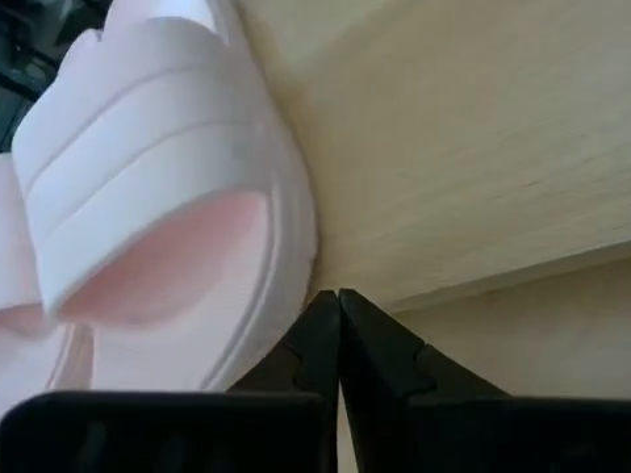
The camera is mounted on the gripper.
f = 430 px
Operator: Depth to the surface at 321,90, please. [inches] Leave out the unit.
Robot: 6.2
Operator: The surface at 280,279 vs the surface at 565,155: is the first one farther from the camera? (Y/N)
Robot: Y
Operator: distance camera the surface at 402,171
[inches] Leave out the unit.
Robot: 5.1
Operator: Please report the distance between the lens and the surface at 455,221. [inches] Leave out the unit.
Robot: 4.5
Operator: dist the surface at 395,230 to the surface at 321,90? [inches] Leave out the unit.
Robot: 2.5
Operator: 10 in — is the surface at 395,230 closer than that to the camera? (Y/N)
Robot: Y
